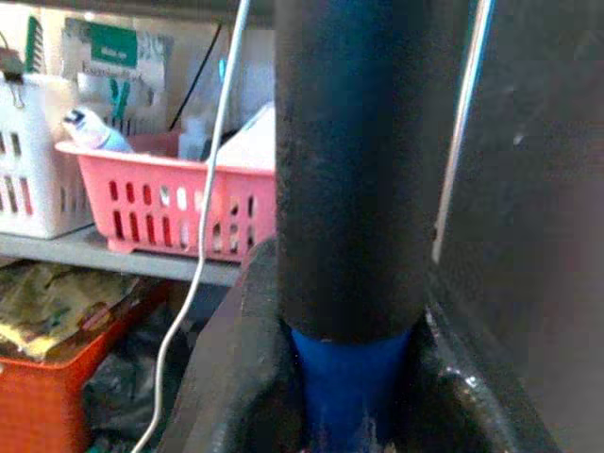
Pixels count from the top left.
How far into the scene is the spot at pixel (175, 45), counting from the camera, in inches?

28.8 inches

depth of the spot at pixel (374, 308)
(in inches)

2.1 inches

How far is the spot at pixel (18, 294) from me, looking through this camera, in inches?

24.8 inches

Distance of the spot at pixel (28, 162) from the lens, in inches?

17.3 inches

